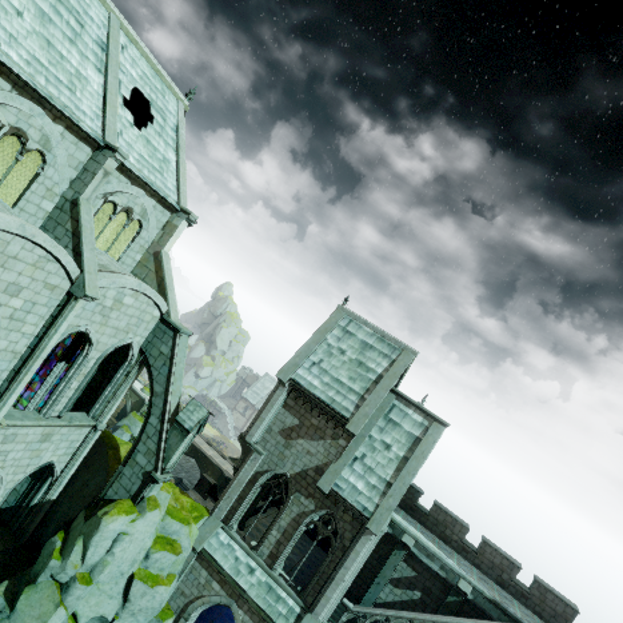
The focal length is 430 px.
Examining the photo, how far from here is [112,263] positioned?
64.0 ft

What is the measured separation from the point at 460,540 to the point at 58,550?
21821mm

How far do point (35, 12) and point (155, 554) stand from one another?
22.8m

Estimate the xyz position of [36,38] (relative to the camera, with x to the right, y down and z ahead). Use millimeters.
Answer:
(-10035, -9990, 15039)

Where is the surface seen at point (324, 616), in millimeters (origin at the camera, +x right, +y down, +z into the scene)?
(623, 14906, 21127)

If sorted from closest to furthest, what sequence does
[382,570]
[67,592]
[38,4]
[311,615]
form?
[38,4], [67,592], [311,615], [382,570]

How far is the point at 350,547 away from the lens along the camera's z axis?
21.5 m

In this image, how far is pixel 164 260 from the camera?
73.4 ft

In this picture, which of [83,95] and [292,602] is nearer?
[83,95]

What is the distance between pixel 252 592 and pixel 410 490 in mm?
11479

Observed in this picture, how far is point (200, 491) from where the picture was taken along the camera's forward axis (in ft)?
89.8

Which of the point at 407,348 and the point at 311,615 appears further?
the point at 407,348

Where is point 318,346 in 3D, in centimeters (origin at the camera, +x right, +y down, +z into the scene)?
(37, 204, 2547)

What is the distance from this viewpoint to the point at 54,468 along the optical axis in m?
20.4

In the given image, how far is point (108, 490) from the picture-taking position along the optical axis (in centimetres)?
1988

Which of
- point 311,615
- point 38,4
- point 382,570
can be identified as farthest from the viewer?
point 382,570

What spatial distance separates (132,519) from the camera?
740 inches

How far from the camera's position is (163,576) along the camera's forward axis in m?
19.9

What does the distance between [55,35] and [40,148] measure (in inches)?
176

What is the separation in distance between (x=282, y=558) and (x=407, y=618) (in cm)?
654

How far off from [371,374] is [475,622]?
12.2 m

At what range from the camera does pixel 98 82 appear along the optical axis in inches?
712

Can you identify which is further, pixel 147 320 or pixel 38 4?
pixel 147 320
